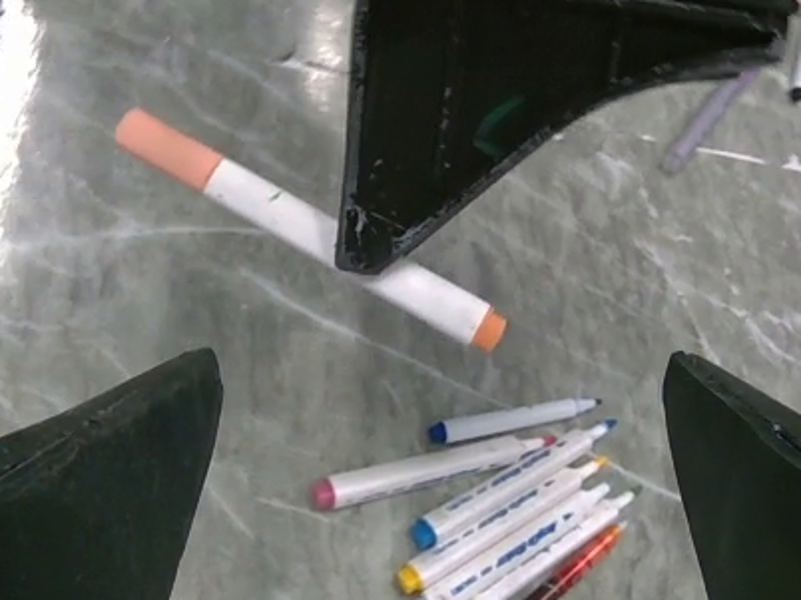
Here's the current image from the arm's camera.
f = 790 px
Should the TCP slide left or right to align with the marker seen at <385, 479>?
left
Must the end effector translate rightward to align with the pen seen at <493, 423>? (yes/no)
yes
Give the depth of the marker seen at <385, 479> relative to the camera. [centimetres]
~32.5 cm
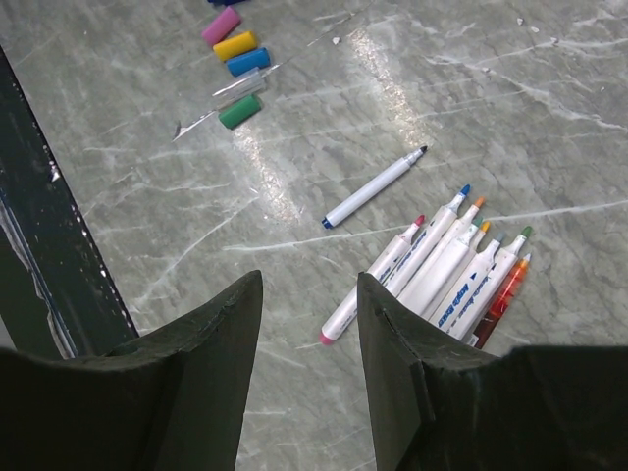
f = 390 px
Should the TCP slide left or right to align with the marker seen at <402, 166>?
right
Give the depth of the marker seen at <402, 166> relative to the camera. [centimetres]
~26.0 cm
